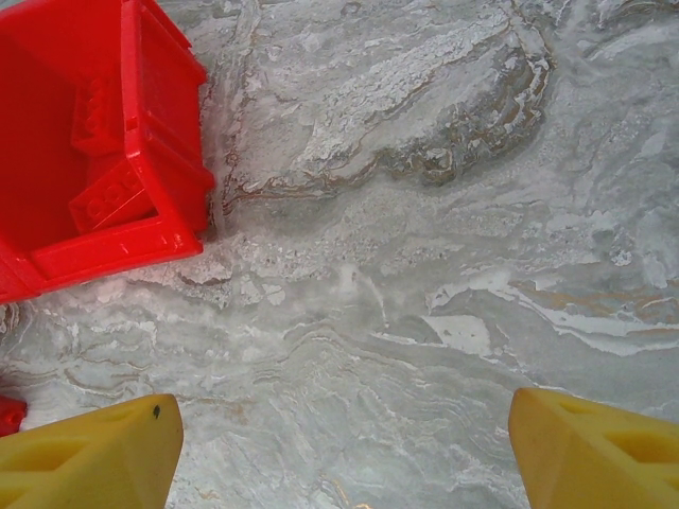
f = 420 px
The image puts the tray near (x=160, y=128) at a depth of 22.8 centimeters.
Straight-line distance, point (x=81, y=223) to point (x=487, y=170): 26.2 centimeters.
As for point (x=638, y=118) and point (x=81, y=223), the farther away is point (x=81, y=223).
The range from the camera to point (x=497, y=82) is 24.7 centimeters.
The distance between the lens and point (x=519, y=122) is 23.8 centimeters.
Point (x=612, y=74) is at a depth of 23.0 centimeters.
